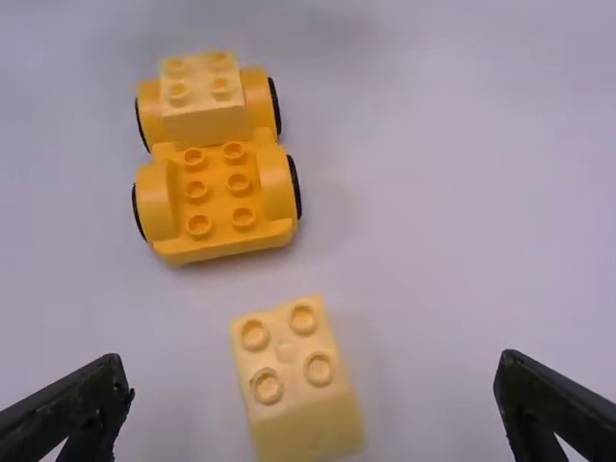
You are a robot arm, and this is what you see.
Q: Between the loose yellow block at [301, 408] and pixel [539, 344], what's closest to the camera?
(A) the loose yellow block at [301, 408] (B) pixel [539, 344]
A: A
Q: How far does the camera sit from pixel [527, 282]?
(A) 15.1cm (B) 30.8cm (C) 21.6cm (D) 43.9cm
A: A
Q: Tell me how far into the scene pixel [210, 20] sits, measured from the camera.
(A) 41.2cm (B) 23.7cm
A: B
Q: Quick one: depth of pixel [404, 413]?
(A) 7.3cm (B) 12.7cm
A: B
Q: how far away is pixel [177, 367] from the camera in this shot
(A) 24.0cm (B) 7.4cm (C) 13.3cm (D) 43.3cm
A: C
